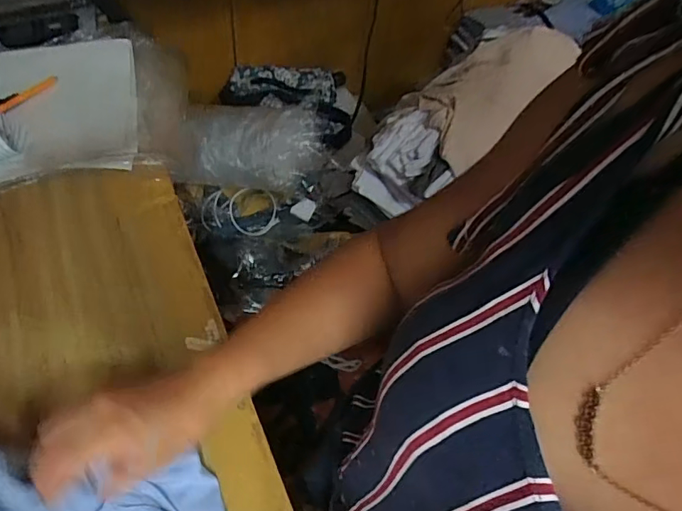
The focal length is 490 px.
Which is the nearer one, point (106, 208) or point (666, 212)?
point (666, 212)

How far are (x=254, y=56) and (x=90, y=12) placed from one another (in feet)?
1.398

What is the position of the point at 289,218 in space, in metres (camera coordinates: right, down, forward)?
(-0.107, -0.068, 0.961)

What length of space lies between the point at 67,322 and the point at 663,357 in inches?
17.89

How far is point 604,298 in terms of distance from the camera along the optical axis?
205 millimetres

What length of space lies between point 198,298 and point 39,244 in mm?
180

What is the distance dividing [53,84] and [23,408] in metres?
0.431

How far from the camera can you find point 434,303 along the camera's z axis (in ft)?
0.861

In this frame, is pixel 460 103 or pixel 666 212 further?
pixel 460 103

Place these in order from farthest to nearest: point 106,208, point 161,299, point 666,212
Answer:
1. point 106,208
2. point 161,299
3. point 666,212

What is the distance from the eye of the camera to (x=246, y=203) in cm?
92.4

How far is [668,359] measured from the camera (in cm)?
18.3

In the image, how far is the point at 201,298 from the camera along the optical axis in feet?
1.589

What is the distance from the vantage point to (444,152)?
832 mm

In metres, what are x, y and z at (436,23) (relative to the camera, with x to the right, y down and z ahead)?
(0.201, -0.521, 1.245)

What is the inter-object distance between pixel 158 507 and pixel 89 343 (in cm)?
17.0

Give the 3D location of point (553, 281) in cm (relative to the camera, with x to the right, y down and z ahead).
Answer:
(8.2, 1.2, 21.6)

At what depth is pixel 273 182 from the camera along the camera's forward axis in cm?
85.5

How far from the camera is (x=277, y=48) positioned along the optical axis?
1075 millimetres

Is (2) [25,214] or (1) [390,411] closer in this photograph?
(1) [390,411]

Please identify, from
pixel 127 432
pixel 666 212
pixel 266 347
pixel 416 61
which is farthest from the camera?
pixel 416 61

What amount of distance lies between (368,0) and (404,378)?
95.8 cm

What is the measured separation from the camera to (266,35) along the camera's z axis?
1019 millimetres
